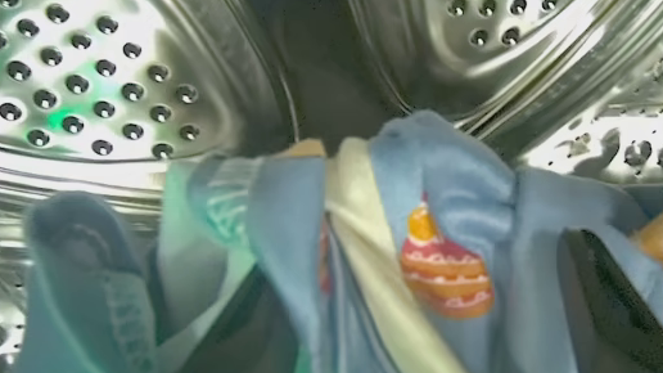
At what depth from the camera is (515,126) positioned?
0.327 metres

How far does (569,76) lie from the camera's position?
12.13 inches

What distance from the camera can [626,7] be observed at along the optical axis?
28.5 centimetres

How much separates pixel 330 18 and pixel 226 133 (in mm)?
86

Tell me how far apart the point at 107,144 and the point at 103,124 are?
0.040 ft

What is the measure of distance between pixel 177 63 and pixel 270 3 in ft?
0.184

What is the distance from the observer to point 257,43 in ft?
1.006

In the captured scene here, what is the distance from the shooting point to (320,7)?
29.1 centimetres

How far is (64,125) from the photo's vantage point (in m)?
0.334

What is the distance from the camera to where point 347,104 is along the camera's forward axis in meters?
0.329

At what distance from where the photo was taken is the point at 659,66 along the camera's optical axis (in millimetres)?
277

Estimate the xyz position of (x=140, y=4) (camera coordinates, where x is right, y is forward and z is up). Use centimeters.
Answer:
(-8.3, 29.3, 8.0)

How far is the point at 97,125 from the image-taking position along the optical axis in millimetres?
335

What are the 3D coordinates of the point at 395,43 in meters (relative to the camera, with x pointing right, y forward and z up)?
(0.030, 0.306, 0.069)

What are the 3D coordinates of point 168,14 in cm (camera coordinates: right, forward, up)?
(-7.2, 29.7, 7.7)
